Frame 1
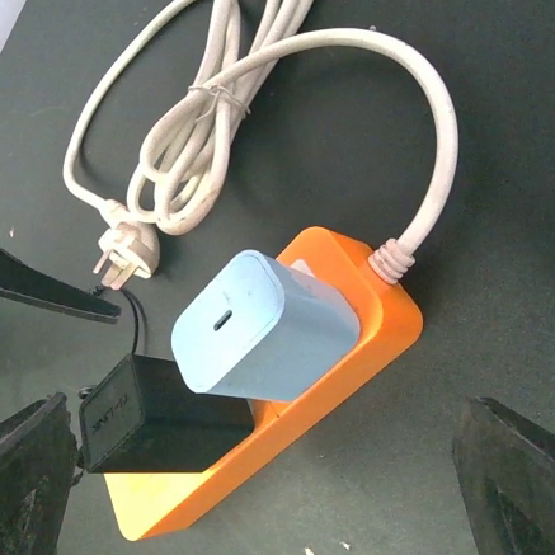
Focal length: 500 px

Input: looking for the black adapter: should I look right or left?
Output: left
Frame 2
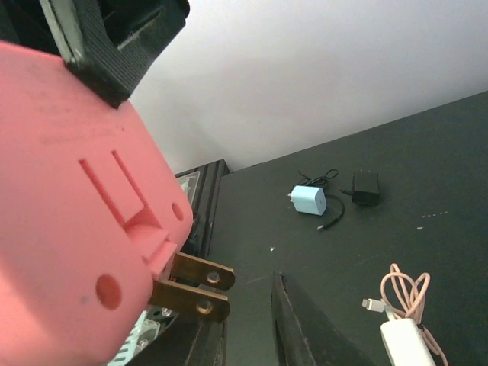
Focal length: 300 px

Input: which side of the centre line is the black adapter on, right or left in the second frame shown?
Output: right
